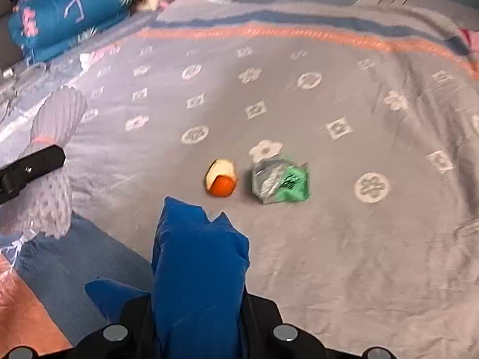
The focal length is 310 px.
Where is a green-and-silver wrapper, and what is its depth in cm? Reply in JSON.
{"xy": [279, 182], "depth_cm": 35.3}
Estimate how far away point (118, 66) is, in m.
0.814
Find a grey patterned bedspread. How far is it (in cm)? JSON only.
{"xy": [351, 271], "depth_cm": 27.7}
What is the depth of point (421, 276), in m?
0.241
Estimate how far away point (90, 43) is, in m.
1.307
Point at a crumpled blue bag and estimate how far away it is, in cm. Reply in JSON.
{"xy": [198, 286], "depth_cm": 9.5}
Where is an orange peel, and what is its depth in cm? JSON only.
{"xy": [222, 178], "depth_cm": 37.9}
